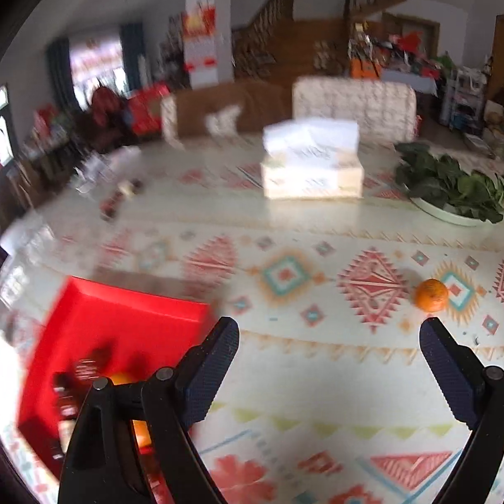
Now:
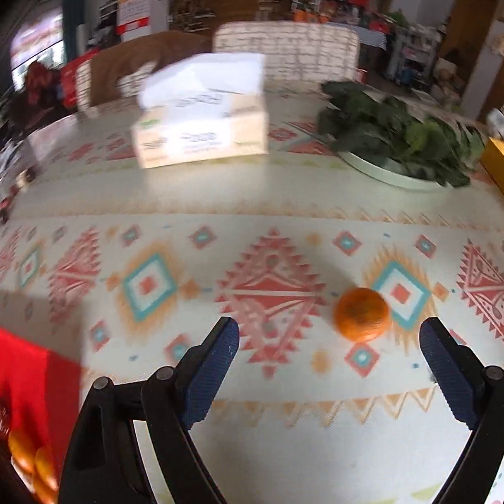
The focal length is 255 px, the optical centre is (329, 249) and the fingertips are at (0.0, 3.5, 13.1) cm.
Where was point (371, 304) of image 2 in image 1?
[438, 287]
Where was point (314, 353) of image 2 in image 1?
[402, 319]
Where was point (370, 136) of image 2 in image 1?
[434, 187]
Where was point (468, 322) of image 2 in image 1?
[499, 312]
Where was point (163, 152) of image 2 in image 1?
[285, 188]
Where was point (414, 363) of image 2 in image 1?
[464, 331]
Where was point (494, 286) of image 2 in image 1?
out of view
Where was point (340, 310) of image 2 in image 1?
[418, 294]
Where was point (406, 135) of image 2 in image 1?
[458, 185]
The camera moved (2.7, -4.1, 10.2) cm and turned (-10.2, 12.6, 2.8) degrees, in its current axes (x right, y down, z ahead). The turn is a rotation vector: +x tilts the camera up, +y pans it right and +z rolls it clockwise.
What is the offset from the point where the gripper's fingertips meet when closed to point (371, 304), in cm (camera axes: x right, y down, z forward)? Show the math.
Match in image 1: (438, 287)
Lens distortion: small
Corrected for the turn = (438, 287) rotated by (10.2, -12.6, -2.8) degrees = (376, 237)
Shift in y = 237 - 304 = -67 px
Pixels from centre = 237 - 249 = -12 px
Depth = (focal length * move down - pixels from centre * move ahead) / shift = (255 * (-4.1) - (-12) * 10.2) / (-67) = (-1045.5 - (-122.4)) / (-67) = -923.1 / (-67) = 13.8 cm
Right of the camera = (x - centre x) * depth / focal length = (371 - 329) * 13.8 / 255 = 2.3 cm
Down from the camera = (y - centre y) * depth / focal length = (304 - 249) * 13.8 / 255 = 3.0 cm
From the fingertips = (right, down, depth) - fingertips = (2.3, 3.0, 13.8) - (0.0, 3.5, 13.1) = (2.3, -0.5, 0.7) cm
Would closing now pinch that exact spot? maybe
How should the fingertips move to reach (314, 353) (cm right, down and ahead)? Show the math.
Match in image 1: (402, 319)
Lens distortion: small
Corrected for the turn = (402, 319) rotated by (10.2, -12.6, -2.8) degrees = (345, 268)
Shift in y = 268 - 353 = -85 px
Pixels from centre = 268 - 249 = 19 px
Depth = (focal length * move down - pixels from centre * move ahead) / shift = (255 * (-4.1) - 19 * 10.2) / (-85) = (-1045.5 - 193.8) / (-85) = -1239.3 / (-85) = 14.6 cm
Right of the camera ~ -0.9 cm
Down from the camera ~ 6.3 cm
From the fingertips = (right, down, depth) - fingertips = (-0.9, 6.3, 14.6) - (0.0, 3.5, 13.1) = (-0.9, 2.8, 1.5) cm
Would closing now pinch that exact spot? no
